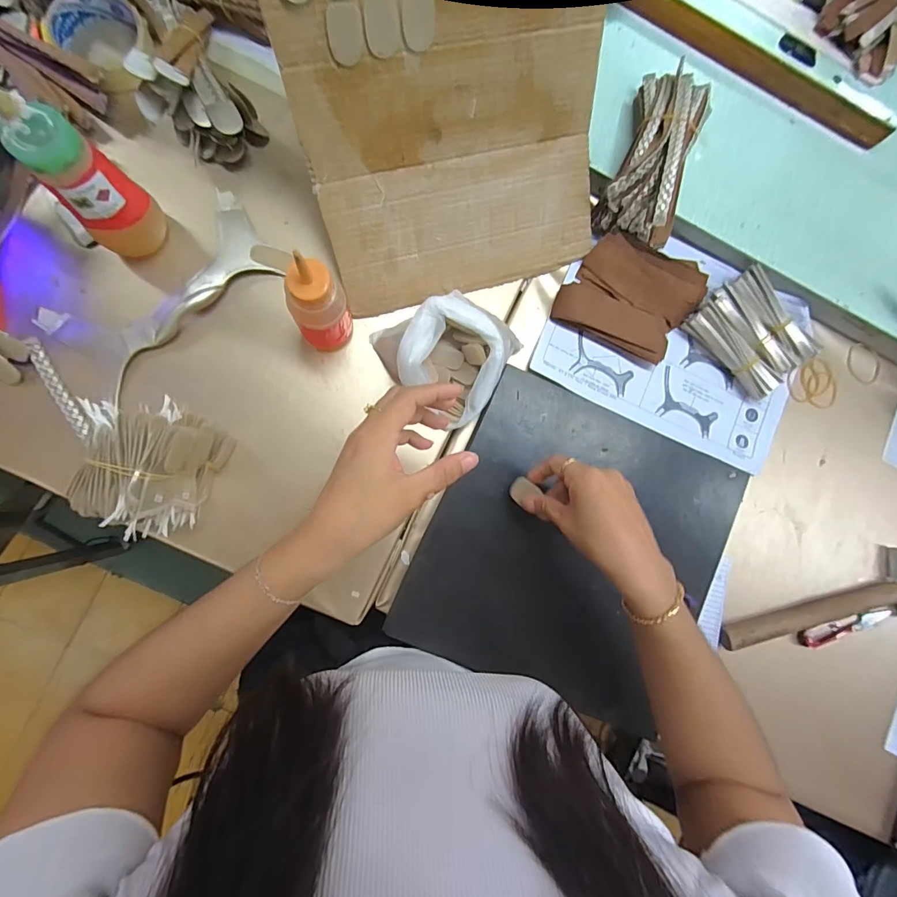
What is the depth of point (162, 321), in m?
0.41
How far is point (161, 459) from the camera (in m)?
0.33
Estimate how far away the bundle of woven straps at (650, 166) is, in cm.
44.6
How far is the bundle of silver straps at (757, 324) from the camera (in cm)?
48.0
